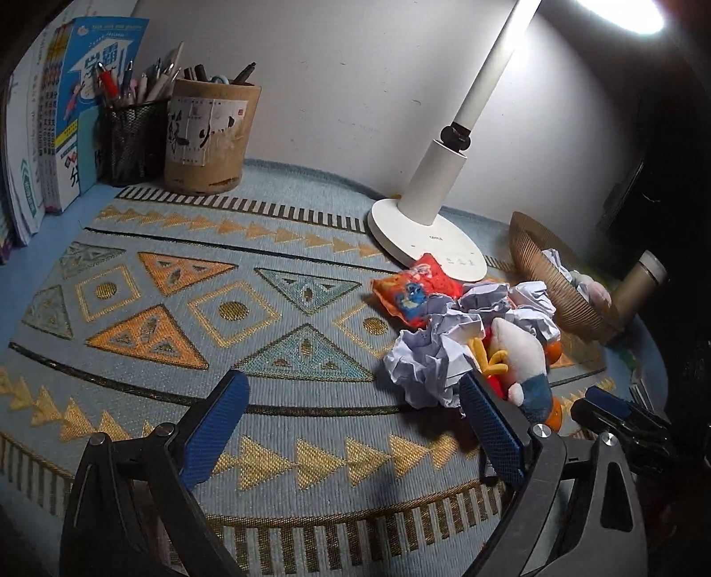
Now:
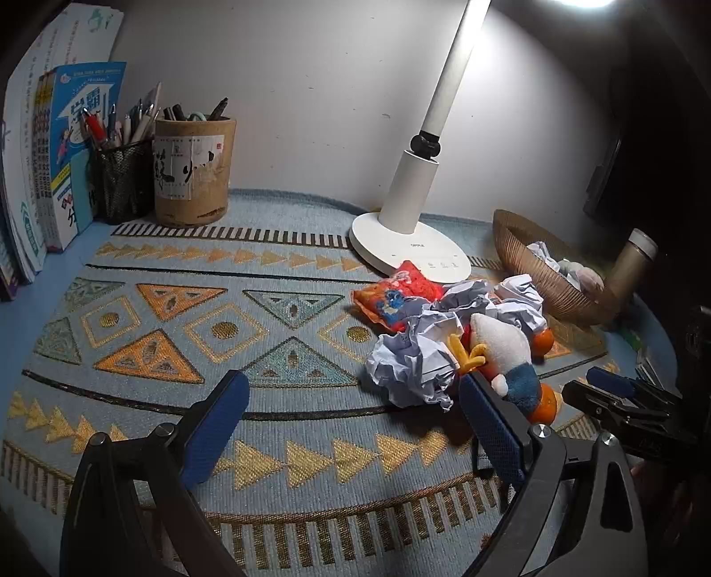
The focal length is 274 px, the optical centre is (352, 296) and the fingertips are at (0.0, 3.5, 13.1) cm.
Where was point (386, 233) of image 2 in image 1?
[405, 222]
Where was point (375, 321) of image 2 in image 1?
[393, 314]
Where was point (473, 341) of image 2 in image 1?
[494, 347]
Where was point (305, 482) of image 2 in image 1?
[315, 484]
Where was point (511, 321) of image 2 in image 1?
[527, 328]
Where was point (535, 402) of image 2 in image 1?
[546, 414]
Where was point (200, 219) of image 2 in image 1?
[212, 187]
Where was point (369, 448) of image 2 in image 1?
[382, 449]
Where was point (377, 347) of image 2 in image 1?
[397, 343]
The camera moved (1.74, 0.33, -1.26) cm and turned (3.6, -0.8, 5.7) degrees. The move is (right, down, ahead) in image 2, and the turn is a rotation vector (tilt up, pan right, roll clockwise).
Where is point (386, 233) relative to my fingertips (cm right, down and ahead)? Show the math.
Same point in image 1: (405, 222)
Lens distortion: too large to triangulate
Depth by eye ≈ 32.3 cm
Right of the camera ≈ 4.1 cm
Down from the camera ≈ -7.6 cm
Offset = (right, down, depth) − fingertips = (4.1, -7.6, 32.3) − (0.0, 3.5, 13.1) = (4.1, -11.1, 19.2) cm
Is that point where the fingertips would close? no
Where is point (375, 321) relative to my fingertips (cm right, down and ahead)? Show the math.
Same point in image 1: (393, 314)
Lens distortion: small
With the camera's turn undone = (393, 314) rotated by (-3.6, 0.8, -5.7) degrees = (400, 327)
Shift in x = 400 − 375 = 25 px
Pixels from centre = 400 − 352 = 48 px
Depth = (focal length × move right − pixels from centre × move ahead) / shift = (274 × 1.74 − 48 × (-1.26)) / 25 = (476.76 − (-60.48)) / 25 = 537.24 / 25 = 21.5 cm
Right of the camera = (x − centre x) × depth / focal length = (375 − 352) × 21.5 / 274 = 1.8 cm
Down from the camera = (y − centre y) × depth / focal length = (321 − 296) × 21.5 / 274 = 2.0 cm
Offset = (right, down, depth) − fingertips = (1.8, 2.0, 21.5) − (0.0, 3.5, 13.1) = (1.8, -1.5, 8.4) cm
Is that point where the fingertips would close? no
